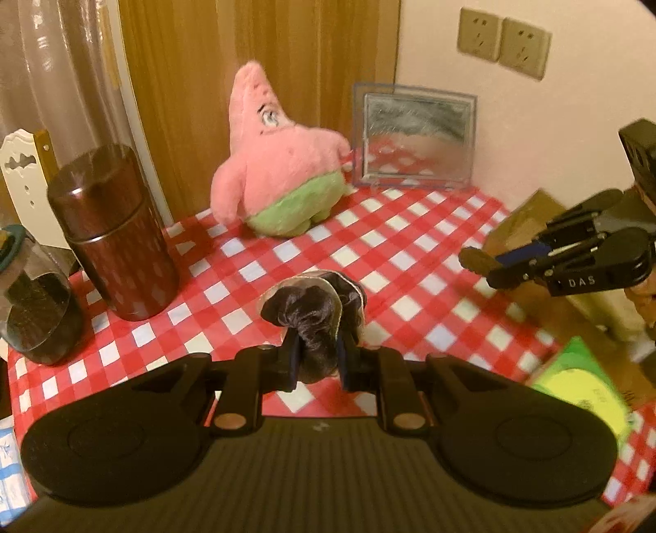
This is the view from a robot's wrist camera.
> Where along the depth axis is the dark velvet scrunchie located at (314, 316), counting from the camera, in cm? Return JSON.
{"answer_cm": 14.5}
> Say whether the brown metal canister located at (113, 238) is located less than 20 cm from the camera that shot this. Return JSON.
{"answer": false}
> Quick sanity check: the red-and-white checked tablecloth located at (410, 263) more than 20 cm out from the camera? Return JSON.
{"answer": true}
> What is the true 3D distance from the red-and-white checked tablecloth located at (410, 263) to the spot at pixel (236, 196), in cm? Return JSON.
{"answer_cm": 23.9}
> Can you tell how far the spot at pixel (236, 196) is from the camera, in cm? Return JSON.
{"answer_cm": 35.8}
> Please compute the straight-line distance between the brown metal canister located at (113, 238) and the dark velvet scrunchie located at (314, 316). (in cm) Return JSON.
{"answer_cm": 24.0}
> Which one is deeper in the image, the spot at pixel (386, 383) or the spot at pixel (404, 322)? Return JSON.
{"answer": "spot at pixel (404, 322)"}
